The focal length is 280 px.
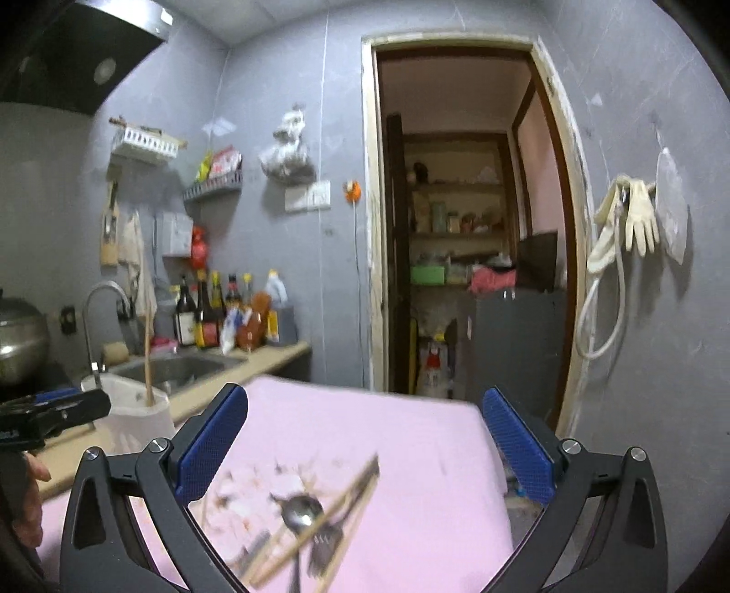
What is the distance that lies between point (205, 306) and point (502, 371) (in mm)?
1225

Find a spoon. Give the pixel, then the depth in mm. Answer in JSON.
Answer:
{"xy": [300, 511], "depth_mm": 220}

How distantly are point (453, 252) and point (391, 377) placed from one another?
1316 millimetres

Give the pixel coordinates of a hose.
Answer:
[622, 281]

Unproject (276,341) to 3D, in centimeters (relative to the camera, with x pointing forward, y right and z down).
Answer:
(86.9, -27.5, 11.9)

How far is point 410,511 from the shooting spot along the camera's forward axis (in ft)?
0.759

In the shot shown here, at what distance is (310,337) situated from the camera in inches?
37.28

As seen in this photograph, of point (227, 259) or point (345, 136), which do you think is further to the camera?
point (227, 259)

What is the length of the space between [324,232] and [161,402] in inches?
29.49

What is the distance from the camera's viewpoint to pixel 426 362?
5.843 feet

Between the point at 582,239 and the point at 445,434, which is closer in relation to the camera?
the point at 445,434

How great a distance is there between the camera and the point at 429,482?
275mm

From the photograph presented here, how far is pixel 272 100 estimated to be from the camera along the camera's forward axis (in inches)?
35.01

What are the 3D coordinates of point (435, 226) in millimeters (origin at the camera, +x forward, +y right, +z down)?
(1997, 549, -582)

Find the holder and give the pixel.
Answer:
(132,420)

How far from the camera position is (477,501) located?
229 millimetres

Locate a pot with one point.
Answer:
[18,338]

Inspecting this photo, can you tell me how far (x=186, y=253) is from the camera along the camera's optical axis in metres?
0.909

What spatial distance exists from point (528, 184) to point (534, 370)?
4.084 ft

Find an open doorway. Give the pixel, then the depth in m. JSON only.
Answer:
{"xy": [465, 228], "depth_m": 1.938}

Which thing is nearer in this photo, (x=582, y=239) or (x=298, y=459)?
(x=298, y=459)

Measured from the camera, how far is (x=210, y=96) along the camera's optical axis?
36.25 inches
